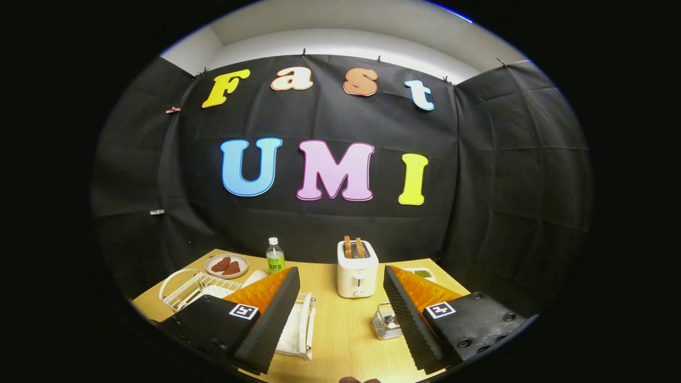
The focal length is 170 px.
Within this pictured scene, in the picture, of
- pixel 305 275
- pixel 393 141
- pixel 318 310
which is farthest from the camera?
pixel 393 141

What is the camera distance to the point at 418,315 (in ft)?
0.21

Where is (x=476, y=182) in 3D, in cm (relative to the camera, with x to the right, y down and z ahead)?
(75.7, -10.6, 79.1)

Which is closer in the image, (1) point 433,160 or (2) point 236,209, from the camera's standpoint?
(2) point 236,209

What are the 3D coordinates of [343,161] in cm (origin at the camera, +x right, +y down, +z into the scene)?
(-0.5, -18.9, 76.8)

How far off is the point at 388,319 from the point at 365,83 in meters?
1.18

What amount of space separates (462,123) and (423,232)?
84.8 centimetres

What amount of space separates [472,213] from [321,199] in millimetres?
847

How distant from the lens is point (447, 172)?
887 millimetres

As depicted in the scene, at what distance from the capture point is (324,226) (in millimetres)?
786

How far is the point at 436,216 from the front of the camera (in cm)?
90.8

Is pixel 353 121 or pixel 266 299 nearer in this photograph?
pixel 266 299

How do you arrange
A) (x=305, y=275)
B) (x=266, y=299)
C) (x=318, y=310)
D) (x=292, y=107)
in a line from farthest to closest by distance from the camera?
(x=292, y=107) → (x=305, y=275) → (x=318, y=310) → (x=266, y=299)

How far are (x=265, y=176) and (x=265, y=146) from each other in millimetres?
156

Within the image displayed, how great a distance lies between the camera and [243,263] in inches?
23.42

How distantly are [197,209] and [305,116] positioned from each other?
789 mm

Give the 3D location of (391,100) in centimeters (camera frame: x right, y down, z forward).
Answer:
(25.8, -61.8, 79.0)

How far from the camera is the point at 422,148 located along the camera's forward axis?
842 millimetres

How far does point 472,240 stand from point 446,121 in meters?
0.85

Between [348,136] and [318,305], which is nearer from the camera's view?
[318,305]

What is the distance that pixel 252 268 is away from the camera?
0.61m

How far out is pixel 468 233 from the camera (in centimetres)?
81.5

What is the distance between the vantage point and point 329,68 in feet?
2.32
